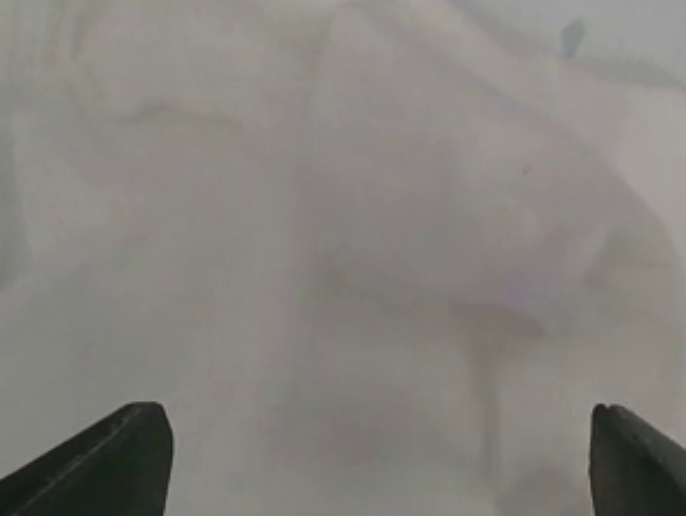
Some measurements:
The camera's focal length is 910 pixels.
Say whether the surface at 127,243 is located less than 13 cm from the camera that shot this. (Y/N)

N.

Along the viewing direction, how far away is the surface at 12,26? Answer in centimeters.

Roughly 22.2 cm.

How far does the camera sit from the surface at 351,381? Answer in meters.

Roughly 0.222 m.

